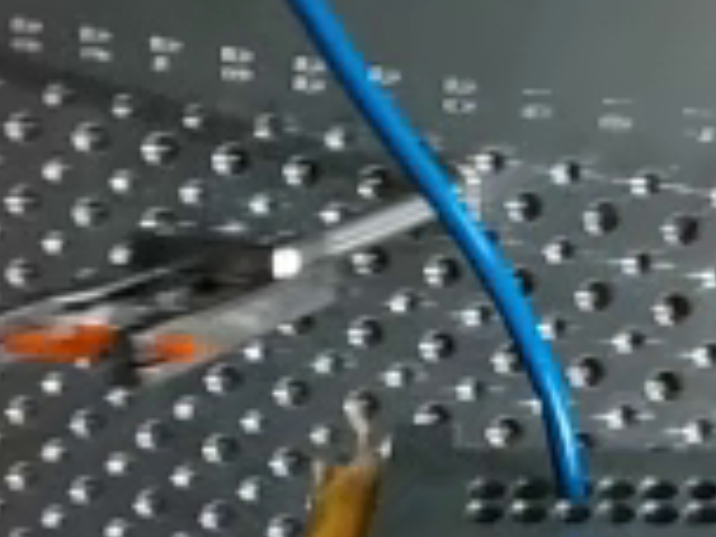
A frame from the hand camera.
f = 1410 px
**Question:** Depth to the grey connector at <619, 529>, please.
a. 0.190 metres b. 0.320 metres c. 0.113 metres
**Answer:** c

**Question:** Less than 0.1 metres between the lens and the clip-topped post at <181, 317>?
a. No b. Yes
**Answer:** a

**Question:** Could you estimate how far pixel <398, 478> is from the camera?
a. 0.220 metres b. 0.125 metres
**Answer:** b

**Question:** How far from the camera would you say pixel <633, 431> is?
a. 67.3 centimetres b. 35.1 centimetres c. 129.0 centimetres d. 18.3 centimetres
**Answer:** b

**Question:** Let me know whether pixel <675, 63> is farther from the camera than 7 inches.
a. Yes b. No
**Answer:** a

